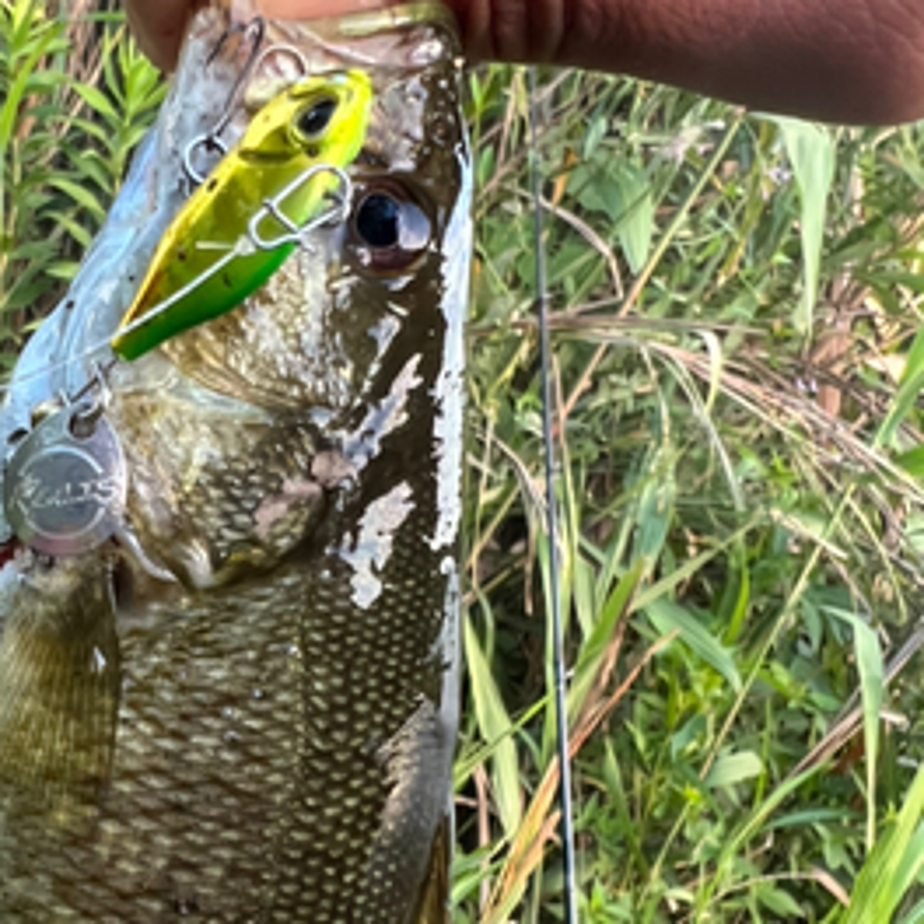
The image puts the yellow and green lure located at x=250, y=208 at a depth of 24 centimeters.
Between the spot at pixel x=596, y=36 and the spot at pixel x=302, y=57, the one closer to the camera is the spot at pixel x=302, y=57.
The distance from the camera to the fish is 26 centimeters.
The spot at pixel x=12, y=796 appears at a camera distance of 26 centimeters.
Relative to the camera, the spot at pixel x=351, y=624 sits at a depth of 27 centimeters.
